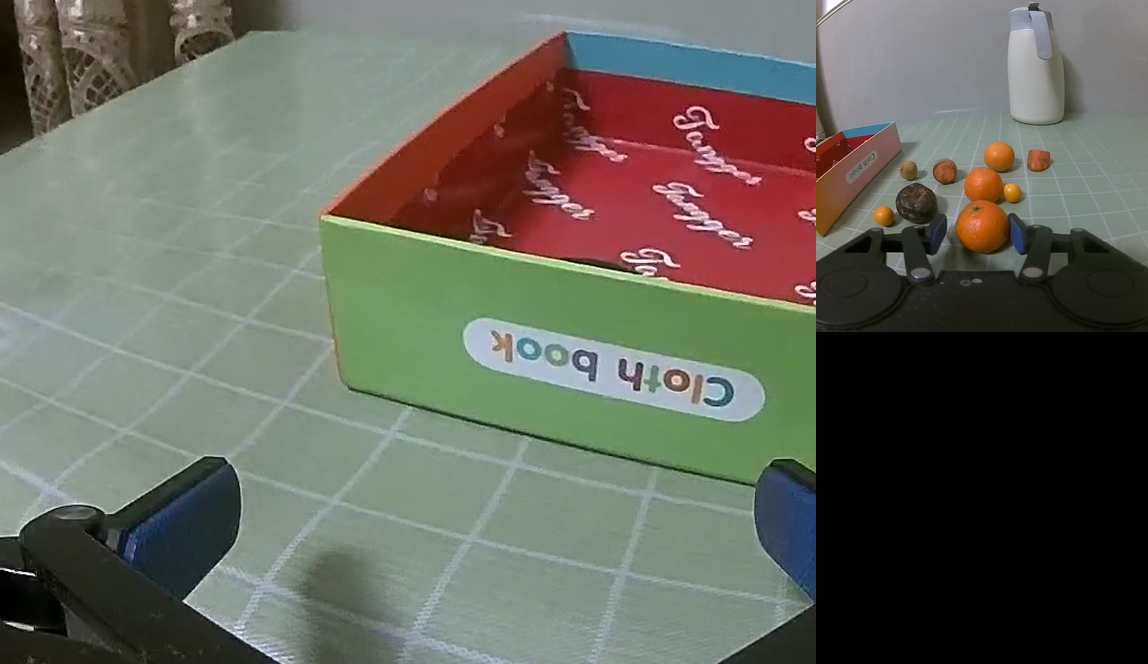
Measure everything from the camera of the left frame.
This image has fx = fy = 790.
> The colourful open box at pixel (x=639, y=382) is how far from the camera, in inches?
approx. 7.4 inches
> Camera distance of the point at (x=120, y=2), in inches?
approx. 25.3 inches
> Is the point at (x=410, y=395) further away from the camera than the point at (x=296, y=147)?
no
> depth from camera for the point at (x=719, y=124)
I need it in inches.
approx. 14.4 inches
